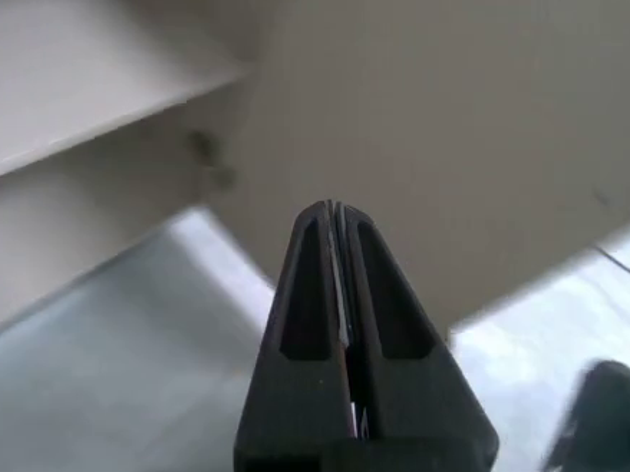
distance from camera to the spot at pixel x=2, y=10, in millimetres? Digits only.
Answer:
455
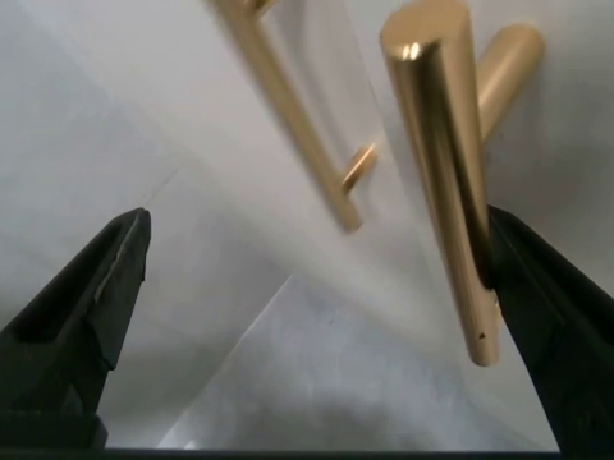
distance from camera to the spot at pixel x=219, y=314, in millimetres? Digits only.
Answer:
732
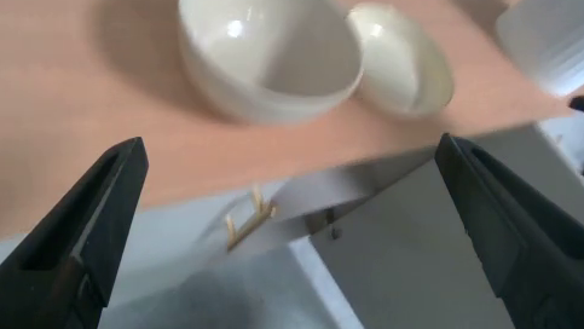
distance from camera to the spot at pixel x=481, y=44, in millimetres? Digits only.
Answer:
587
